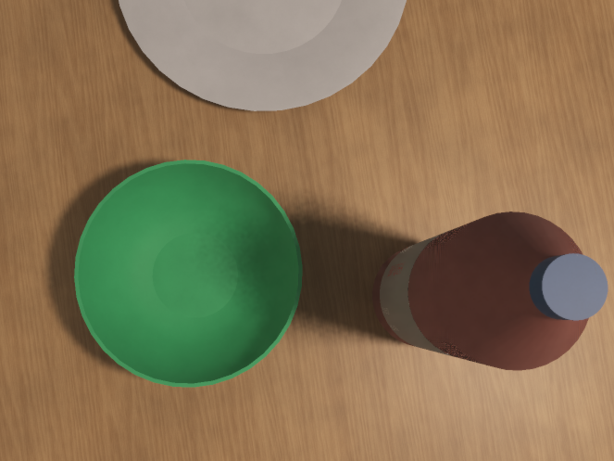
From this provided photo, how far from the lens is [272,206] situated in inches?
23.11

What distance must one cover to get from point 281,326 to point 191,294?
0.310ft

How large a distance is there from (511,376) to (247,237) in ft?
0.84

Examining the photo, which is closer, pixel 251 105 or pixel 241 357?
pixel 241 357

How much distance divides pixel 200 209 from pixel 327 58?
0.17m

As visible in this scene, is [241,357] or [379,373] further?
[379,373]

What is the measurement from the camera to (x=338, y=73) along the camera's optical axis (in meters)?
0.64

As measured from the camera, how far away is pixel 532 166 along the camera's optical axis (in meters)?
0.66

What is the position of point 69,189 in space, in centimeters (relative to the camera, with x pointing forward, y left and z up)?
(63.3, 20.6, 3.5)

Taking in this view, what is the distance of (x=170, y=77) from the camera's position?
0.63 m

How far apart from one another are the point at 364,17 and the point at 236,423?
37.0 centimetres

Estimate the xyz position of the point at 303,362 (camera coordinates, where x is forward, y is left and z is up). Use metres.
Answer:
(0.631, 0.003, -0.113)

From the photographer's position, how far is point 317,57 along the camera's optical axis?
649mm

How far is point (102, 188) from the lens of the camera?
63.5 centimetres

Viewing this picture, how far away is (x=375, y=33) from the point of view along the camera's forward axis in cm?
65.0

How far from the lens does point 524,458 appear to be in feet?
2.08
